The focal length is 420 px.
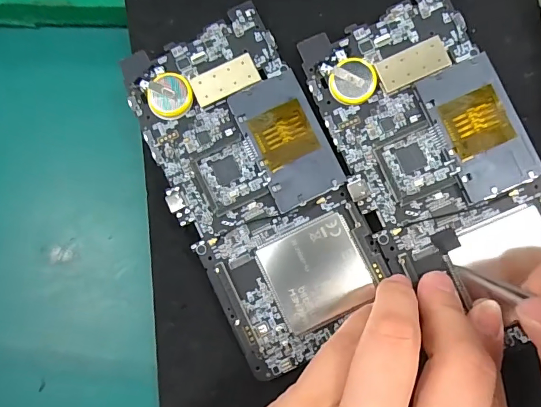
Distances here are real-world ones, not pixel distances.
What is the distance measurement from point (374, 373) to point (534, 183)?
0.366ft

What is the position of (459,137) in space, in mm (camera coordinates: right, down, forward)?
(80, -28, 176)

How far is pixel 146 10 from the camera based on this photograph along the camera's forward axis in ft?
0.68

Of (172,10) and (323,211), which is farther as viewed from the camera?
(172,10)

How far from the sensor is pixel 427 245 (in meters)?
0.18

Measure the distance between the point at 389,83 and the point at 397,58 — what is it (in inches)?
0.45

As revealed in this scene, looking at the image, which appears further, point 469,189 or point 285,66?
point 285,66

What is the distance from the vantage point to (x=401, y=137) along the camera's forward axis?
18.3 cm

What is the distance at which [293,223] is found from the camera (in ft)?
0.61

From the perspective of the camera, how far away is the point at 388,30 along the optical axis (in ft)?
0.61

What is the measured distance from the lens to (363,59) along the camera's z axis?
0.19 meters

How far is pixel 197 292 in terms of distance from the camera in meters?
0.19

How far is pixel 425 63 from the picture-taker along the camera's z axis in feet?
0.59

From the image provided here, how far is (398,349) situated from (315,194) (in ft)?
0.25

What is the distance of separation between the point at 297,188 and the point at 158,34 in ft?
0.33

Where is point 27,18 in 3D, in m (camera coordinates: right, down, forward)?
(-0.130, -0.099, 0.232)

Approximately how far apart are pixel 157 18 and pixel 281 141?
0.09 meters

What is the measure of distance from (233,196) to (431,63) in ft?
0.34

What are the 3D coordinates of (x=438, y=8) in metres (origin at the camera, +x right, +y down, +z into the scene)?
(0.073, -0.085, 0.185)

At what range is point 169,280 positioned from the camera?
0.642 ft
